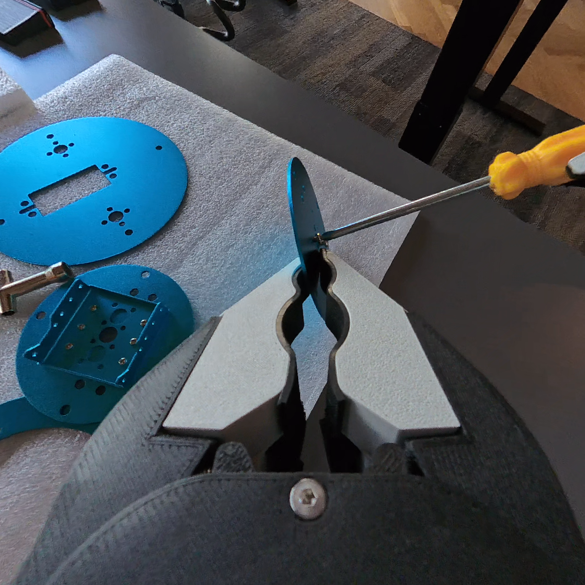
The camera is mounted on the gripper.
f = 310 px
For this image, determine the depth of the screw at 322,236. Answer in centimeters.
~14.1 centimeters
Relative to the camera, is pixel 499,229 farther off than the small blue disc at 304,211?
yes
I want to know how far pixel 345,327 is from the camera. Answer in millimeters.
~93 millimeters
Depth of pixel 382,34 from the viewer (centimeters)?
~155.6 centimeters
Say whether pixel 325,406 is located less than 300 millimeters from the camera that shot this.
yes
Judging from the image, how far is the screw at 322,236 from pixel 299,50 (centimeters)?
~175.5 centimeters
